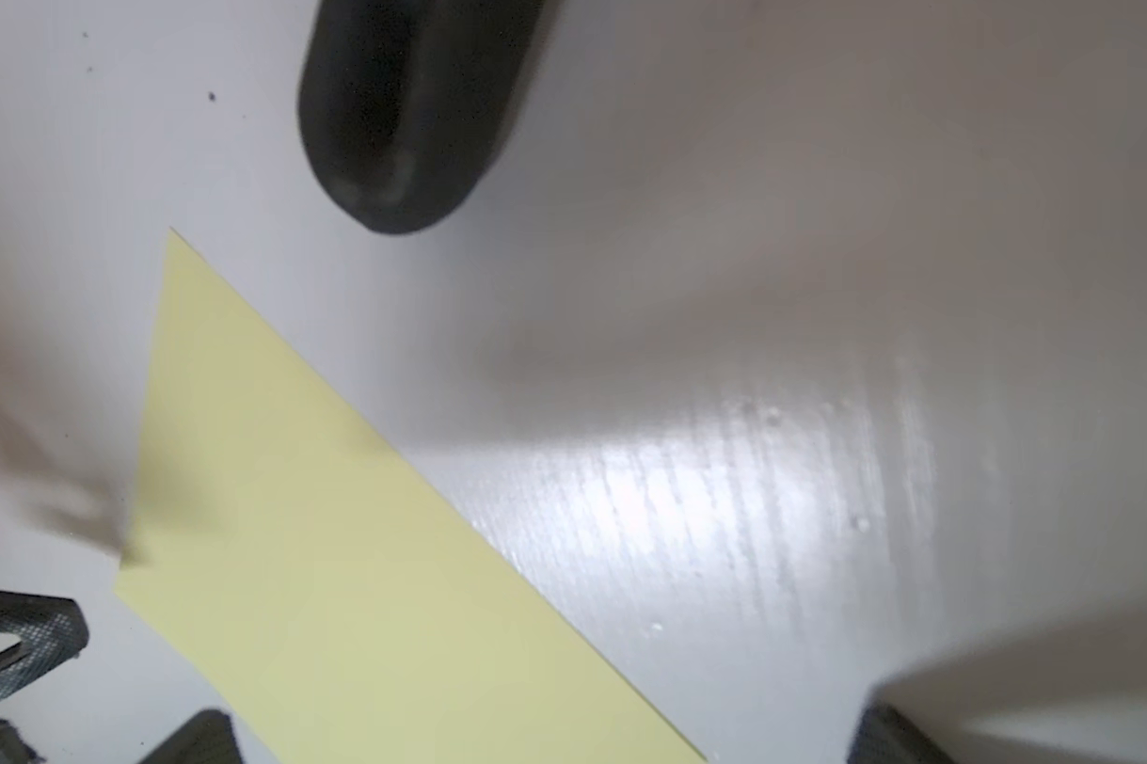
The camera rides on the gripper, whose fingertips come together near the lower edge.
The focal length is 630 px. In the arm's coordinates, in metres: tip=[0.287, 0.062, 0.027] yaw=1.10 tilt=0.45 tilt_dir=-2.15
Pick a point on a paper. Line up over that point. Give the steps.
Paper: pixel (459, 729)
Going straight down, the gripper lands at: (596, 645)
Gap right in the image ≈ -0.032 m
Gap up in the image ≈ -0.038 m
Image right, in the arm's axes = (cos(yaw), sin(yaw)) = (cos(1.10), sin(1.10)) = (0.454, 0.891)
Image up, in the arm's axes = (-sin(yaw), cos(yaw)) = (-0.891, 0.454)
Move = gap right · image right + gap up · image up = -0.032 · (0.454, 0.891) + (-0.038) · (-0.891, 0.454) = (0.019, -0.046) m
Target = tip + move = (0.287, 0.062) + (0.019, -0.046) = (0.306, 0.016) m
Distance to move = √(0.019² + (-0.046)²) = 0.050 m
Lined up before the move (within 0.02 m)? 0.050 ≥ 0.02, so no
